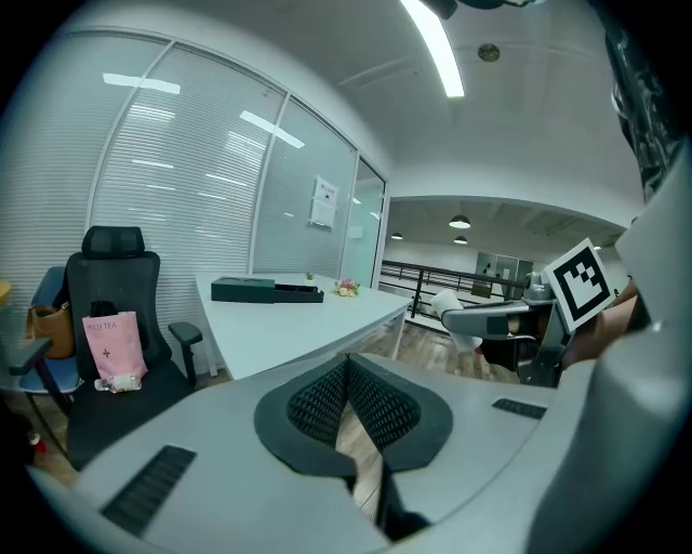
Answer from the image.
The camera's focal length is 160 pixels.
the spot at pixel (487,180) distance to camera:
1.89 metres
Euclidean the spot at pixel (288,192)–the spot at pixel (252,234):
0.50 metres
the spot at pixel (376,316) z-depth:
0.65 metres
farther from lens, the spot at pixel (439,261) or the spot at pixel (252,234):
the spot at pixel (439,261)
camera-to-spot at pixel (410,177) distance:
2.67 metres
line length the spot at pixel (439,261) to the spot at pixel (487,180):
2.31 metres
